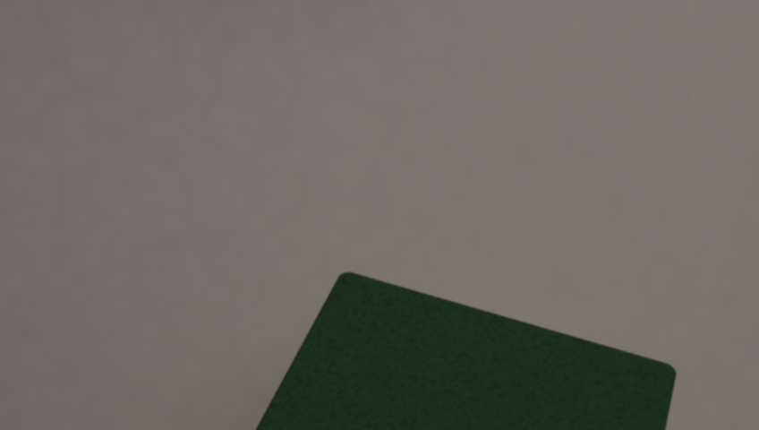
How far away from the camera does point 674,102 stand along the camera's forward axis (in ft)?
1.29

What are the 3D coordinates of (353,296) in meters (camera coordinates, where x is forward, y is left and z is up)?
(0.270, 0.007, -0.022)

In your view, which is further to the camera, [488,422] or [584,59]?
[584,59]

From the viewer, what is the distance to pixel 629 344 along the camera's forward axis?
308mm

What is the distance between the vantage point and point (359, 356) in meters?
0.26

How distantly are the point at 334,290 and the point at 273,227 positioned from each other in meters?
0.08

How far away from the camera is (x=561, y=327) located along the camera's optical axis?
312 millimetres

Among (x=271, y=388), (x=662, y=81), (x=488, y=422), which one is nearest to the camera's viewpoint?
(x=488, y=422)

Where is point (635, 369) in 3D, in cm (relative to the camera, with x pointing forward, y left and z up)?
(25.4, -6.6, -4.0)

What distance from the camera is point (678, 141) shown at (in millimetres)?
377

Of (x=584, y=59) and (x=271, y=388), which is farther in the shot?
(x=584, y=59)

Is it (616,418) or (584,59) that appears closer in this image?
(616,418)

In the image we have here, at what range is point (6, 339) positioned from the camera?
12.05 inches

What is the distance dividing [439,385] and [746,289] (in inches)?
5.12

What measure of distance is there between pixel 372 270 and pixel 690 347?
0.339 feet

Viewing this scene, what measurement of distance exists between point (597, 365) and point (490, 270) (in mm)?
79

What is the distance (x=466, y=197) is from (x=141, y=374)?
0.13 m

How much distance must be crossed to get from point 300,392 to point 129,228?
0.12 meters

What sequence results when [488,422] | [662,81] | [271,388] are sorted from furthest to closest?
1. [662,81]
2. [271,388]
3. [488,422]

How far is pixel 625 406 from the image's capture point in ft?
0.81

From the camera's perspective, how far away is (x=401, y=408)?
0.804ft

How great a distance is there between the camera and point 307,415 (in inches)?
9.57

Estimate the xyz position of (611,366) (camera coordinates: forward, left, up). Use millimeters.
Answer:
(255, -60, -39)
